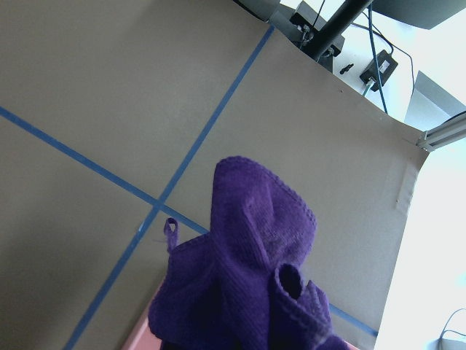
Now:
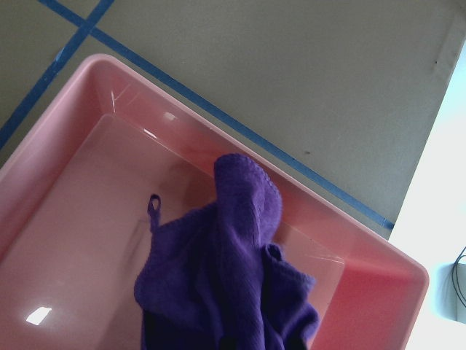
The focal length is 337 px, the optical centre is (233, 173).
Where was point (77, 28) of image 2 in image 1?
[152, 206]
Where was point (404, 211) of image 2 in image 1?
[385, 320]
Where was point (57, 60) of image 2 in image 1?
[139, 230]
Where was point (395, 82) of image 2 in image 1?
[368, 219]
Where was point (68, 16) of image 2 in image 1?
[146, 198]
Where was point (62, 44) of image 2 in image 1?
[143, 219]
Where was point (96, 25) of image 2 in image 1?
[164, 203]
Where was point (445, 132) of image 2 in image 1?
[409, 253]
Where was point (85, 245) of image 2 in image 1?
out of view
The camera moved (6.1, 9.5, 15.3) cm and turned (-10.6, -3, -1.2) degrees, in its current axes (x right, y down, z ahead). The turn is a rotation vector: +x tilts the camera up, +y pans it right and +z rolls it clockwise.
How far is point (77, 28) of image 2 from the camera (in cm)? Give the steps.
Match in image 1: (152, 206)
Lens distortion: small
Corrected for the turn = (152, 206) rotated by (10.6, 3, 1.2) degrees = (171, 142)
Disparity in y = 142 - 28 = 114 px
Pixels from centre = 142 - 173 = -31 px
Depth = (focal length * move down - pixels from centre * move ahead) / disparity = (337 * 9.5 - (-31) * 15.3) / 114 = (3201.5 - (-474.3)) / 114 = 3675.8 / 114 = 32.2 cm
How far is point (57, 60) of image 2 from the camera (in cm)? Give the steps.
Match in image 1: (139, 230)
Lens distortion: small
Corrected for the turn = (139, 230) rotated by (10.6, 3, 1.2) degrees = (158, 165)
Disparity in y = 165 - 60 = 105 px
Pixels from centre = 165 - 173 = -8 px
Depth = (focal length * move down - pixels from centre * move ahead) / disparity = (337 * 9.5 - (-8) * 15.3) / 105 = (3201.5 - (-122.4)) / 105 = 3323.9 / 105 = 31.7 cm
